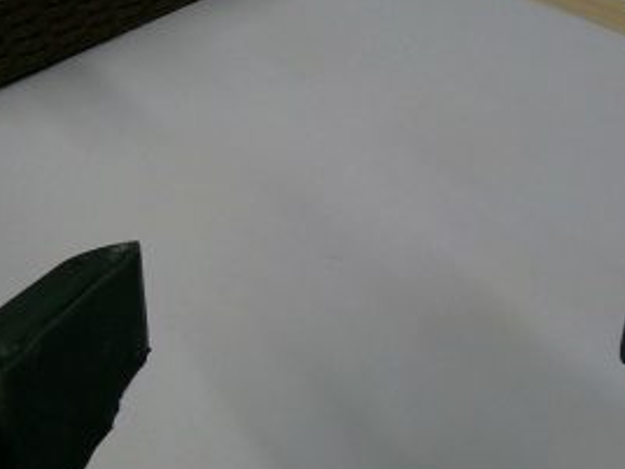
Determine the additional camera distance of the spot at [229, 185] over the spot at [220, 320].
The spot at [229, 185] is 2.2 inches farther back.

Report the depth value at the spot at [278, 129].
Its depth is about 13.0 inches.

Are the camera and the spot at [211, 106] separated by more than 6.5 inches? Reply YES or NO.
YES

distance from the spot at [220, 320] to the spot at [229, 185]?
About 3.5 inches apart.

Please tell me the depth of the spot at [129, 131] as seen from the camera.
The spot at [129, 131] sits about 13.3 inches away.

Taking depth into account, what's the distance between the spot at [211, 106] and the spot at [129, 131]?
They're about 2.2 inches apart.

What's the distance to the spot at [159, 187] from the camera position?
12.0 inches from the camera.

